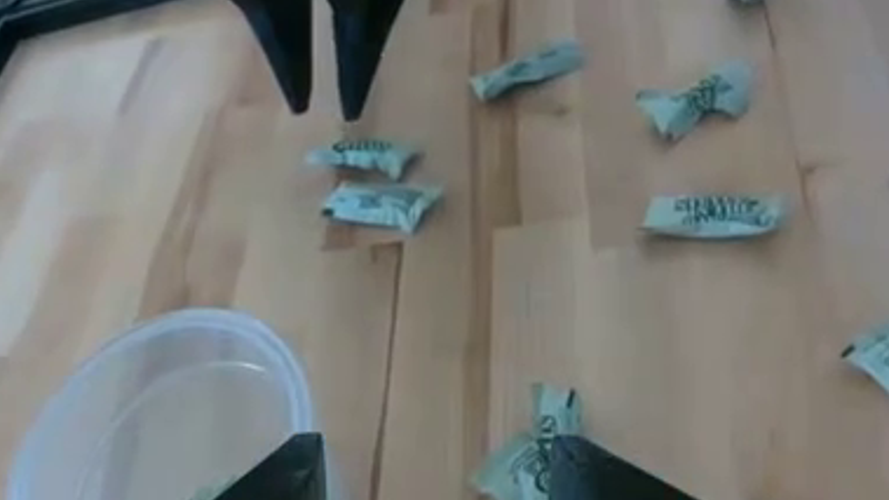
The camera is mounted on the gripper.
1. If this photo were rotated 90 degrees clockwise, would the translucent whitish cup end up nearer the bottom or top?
top
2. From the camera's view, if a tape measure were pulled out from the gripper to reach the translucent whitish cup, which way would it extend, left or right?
left
